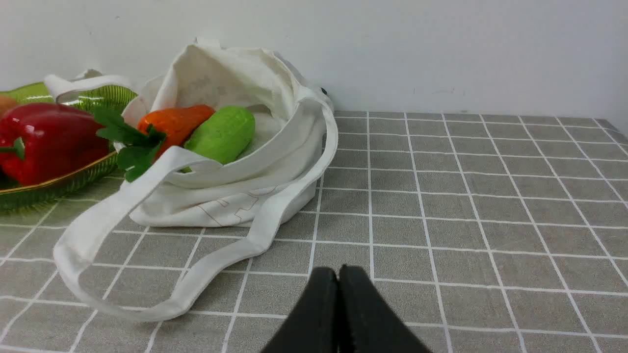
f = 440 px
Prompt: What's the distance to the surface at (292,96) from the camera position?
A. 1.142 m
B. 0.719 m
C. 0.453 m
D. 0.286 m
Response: C.

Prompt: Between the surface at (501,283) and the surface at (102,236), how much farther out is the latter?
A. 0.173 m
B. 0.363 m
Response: A.

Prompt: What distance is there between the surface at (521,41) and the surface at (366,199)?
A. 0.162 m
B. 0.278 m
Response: B.

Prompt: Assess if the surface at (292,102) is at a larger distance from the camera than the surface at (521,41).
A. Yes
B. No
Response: B.

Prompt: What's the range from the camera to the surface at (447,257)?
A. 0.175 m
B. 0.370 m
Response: B.

